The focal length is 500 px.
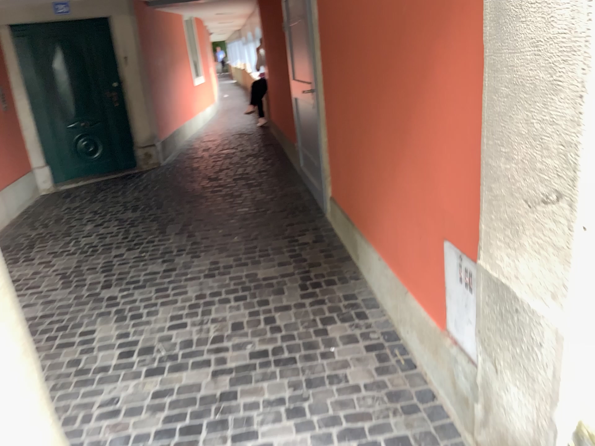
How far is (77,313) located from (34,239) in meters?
1.75

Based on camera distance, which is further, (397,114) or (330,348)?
(330,348)

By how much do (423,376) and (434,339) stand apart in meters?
0.28

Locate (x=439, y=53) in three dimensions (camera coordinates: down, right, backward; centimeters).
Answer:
(-55, 47, -160)

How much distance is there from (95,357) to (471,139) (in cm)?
214

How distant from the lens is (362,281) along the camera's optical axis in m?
3.03

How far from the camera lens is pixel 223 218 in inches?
174

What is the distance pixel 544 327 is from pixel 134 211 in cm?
431

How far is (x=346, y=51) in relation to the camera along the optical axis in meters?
2.66

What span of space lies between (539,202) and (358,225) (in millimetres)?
1831

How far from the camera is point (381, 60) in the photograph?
215cm

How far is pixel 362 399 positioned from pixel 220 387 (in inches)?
25.5

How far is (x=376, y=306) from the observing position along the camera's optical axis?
2.77 meters

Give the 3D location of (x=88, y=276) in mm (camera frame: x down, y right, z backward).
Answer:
(381, -1459, -3545)

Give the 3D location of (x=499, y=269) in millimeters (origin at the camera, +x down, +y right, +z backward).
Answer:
(126, 566, -1352)

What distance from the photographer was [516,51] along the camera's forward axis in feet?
3.73

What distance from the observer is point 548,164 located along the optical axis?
1087mm

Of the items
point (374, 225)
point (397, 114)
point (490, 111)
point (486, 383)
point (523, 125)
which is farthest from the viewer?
point (374, 225)

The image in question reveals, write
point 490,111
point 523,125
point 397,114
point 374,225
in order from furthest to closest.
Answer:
point 374,225 > point 397,114 > point 490,111 > point 523,125

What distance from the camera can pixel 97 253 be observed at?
3955mm

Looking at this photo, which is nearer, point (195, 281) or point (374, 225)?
point (374, 225)

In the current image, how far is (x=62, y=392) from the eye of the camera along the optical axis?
7.73ft

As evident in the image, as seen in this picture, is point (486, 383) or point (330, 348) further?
point (330, 348)
